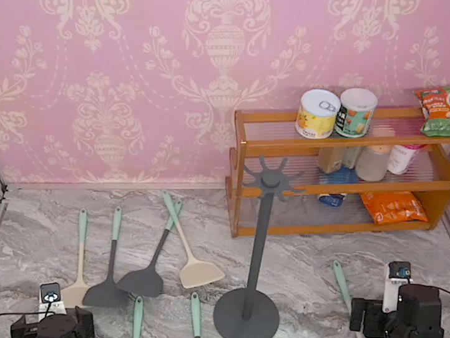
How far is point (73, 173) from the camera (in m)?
1.236
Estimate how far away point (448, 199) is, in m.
1.030
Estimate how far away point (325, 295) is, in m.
1.024
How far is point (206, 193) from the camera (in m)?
1.216
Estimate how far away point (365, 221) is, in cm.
113.1
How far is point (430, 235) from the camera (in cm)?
112.7
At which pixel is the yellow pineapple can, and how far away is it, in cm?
(316, 118), 87.6 cm
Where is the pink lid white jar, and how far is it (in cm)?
(372, 162), 100.7 cm
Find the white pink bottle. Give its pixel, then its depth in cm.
(402, 154), 98.5 cm
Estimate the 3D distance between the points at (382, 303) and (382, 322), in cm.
3.2
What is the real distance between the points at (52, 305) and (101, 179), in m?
0.558
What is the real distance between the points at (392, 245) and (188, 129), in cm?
56.3
